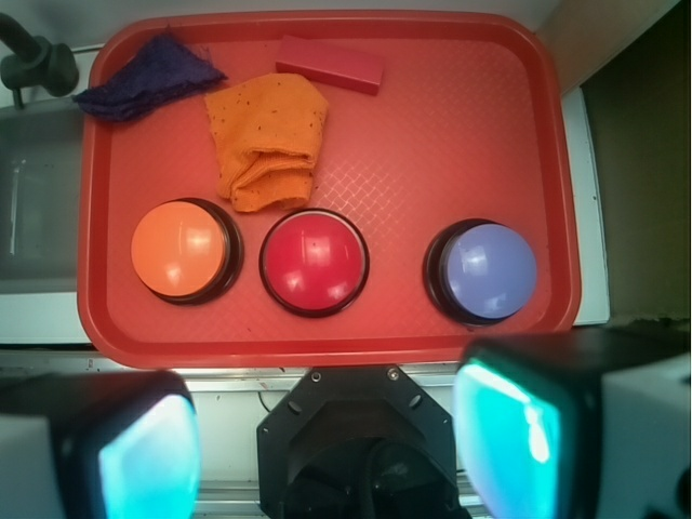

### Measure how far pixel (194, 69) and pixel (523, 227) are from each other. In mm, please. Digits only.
317

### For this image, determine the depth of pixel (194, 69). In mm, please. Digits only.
300

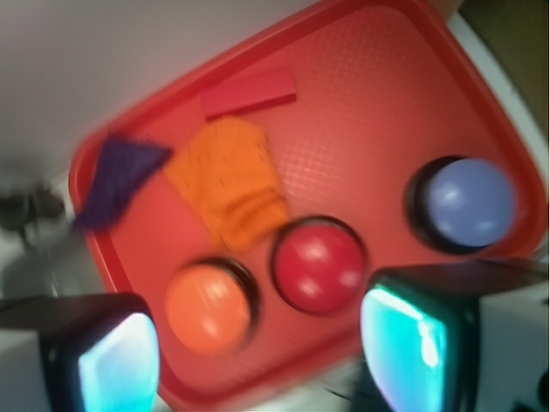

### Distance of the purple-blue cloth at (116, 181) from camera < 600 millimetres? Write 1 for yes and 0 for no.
1

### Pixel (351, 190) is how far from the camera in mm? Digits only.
269

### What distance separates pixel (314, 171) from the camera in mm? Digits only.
275

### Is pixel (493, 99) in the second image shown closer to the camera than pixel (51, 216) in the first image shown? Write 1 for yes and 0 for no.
1

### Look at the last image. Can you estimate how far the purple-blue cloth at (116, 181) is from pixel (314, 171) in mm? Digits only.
211

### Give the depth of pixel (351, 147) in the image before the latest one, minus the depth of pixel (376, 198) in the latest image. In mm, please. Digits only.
43

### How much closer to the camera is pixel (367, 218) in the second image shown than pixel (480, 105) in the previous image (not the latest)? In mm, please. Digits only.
50

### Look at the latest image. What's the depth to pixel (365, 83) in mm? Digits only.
276

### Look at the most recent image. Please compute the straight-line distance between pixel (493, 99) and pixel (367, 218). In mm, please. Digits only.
160

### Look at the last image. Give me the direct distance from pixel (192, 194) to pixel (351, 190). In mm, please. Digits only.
155

